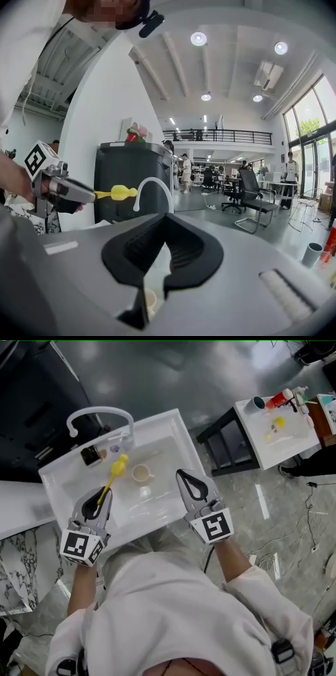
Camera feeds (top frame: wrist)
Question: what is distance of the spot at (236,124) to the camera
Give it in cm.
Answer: The camera is 461.1 cm from the spot at (236,124).

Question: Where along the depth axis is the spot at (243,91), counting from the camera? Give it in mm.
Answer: 3462 mm or so.

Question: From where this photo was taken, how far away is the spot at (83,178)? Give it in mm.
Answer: Around 566 mm.

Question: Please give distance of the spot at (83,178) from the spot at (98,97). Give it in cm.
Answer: 62.6 cm or so.

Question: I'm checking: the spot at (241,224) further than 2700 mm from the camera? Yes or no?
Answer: no

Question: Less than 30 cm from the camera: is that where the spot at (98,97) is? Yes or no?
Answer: no

